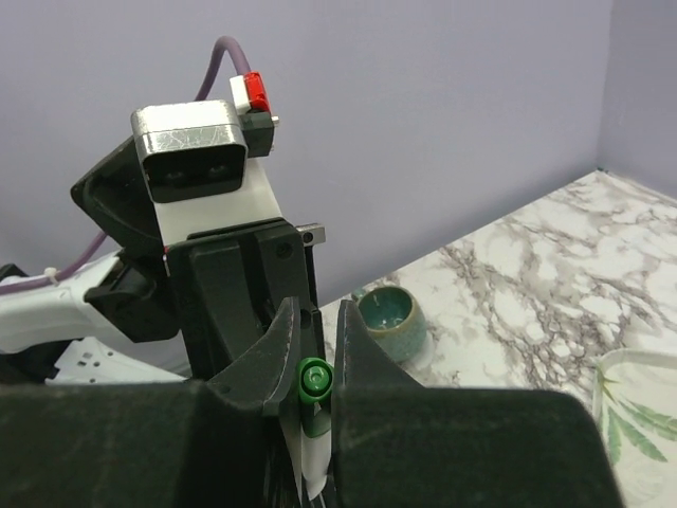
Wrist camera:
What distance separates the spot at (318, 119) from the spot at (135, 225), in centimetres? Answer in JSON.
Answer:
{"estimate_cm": 43.4}
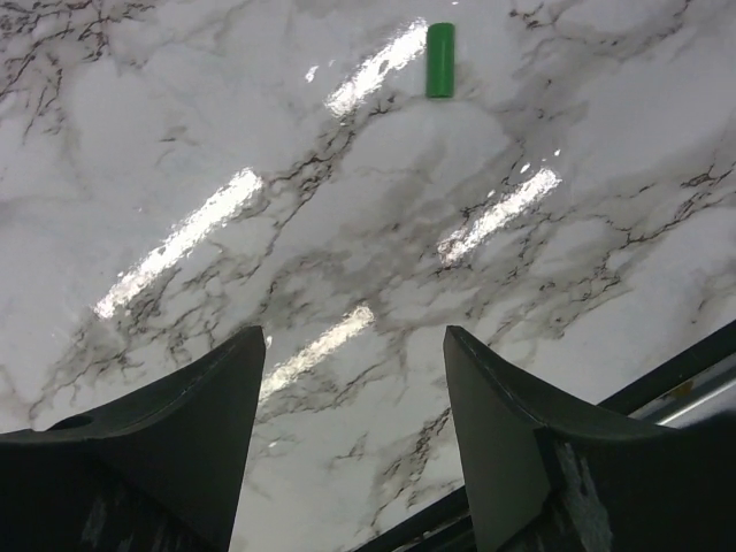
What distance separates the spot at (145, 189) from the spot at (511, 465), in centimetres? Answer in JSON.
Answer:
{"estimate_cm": 21.8}
